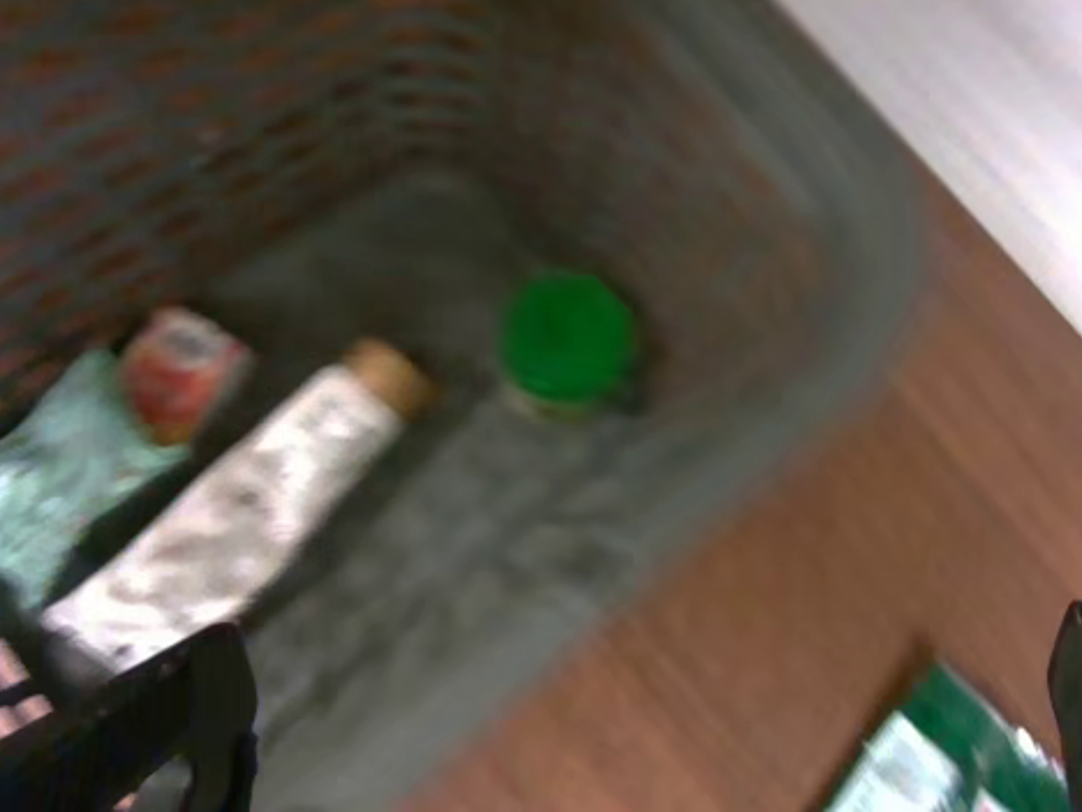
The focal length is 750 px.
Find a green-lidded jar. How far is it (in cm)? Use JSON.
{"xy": [569, 338], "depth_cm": 38.9}
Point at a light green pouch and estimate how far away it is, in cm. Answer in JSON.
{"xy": [15, 503], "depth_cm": 37.0}
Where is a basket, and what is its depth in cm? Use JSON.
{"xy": [301, 153], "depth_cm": 40.3}
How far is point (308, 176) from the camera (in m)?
0.421
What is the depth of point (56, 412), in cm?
38.0
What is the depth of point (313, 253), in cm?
45.9
